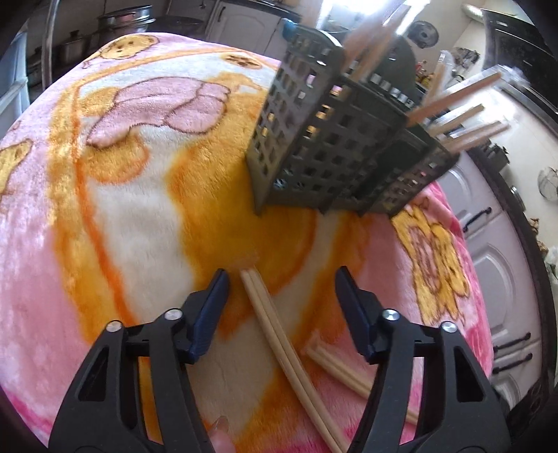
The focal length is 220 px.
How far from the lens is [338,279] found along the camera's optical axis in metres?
0.111

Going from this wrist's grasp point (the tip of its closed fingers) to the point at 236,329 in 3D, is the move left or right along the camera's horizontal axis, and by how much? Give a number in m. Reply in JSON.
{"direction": "left", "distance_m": 0.022}

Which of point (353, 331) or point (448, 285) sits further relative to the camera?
point (448, 285)

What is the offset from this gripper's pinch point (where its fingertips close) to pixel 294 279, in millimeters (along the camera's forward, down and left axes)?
(5, 2, -11)

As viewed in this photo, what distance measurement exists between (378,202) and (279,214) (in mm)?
107

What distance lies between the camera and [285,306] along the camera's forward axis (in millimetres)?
123

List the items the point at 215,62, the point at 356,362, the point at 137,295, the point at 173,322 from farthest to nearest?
the point at 215,62, the point at 356,362, the point at 137,295, the point at 173,322

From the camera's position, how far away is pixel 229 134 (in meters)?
0.188

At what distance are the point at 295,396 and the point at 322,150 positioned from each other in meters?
0.146

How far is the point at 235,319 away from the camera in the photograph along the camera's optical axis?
0.107m

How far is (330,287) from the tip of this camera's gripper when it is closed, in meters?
0.040

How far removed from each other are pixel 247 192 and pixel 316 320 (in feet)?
0.336

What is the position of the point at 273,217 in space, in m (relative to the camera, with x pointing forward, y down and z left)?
(0.156, -0.003, 0.004)

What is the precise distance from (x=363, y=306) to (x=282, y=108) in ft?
0.388

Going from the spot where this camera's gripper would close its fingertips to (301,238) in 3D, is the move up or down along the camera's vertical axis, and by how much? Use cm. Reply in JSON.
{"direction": "up", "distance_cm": 2.3}

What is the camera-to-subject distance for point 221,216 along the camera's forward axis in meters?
0.139

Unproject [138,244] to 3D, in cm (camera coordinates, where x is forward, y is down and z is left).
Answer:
(10.5, 1.3, 8.1)

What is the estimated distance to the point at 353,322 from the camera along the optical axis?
0.278 ft

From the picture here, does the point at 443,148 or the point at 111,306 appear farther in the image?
the point at 443,148

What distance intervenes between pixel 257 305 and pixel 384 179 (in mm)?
138

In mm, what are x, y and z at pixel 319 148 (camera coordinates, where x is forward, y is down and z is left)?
(119, -43, -24)

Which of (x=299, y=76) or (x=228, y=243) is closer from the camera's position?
(x=299, y=76)

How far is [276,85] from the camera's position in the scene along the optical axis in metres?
0.129

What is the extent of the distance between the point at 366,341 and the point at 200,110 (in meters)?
0.232

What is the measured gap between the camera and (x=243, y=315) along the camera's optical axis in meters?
0.110

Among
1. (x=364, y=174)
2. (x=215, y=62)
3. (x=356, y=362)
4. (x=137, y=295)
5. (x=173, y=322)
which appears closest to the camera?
(x=173, y=322)

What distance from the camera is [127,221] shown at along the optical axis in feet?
0.353
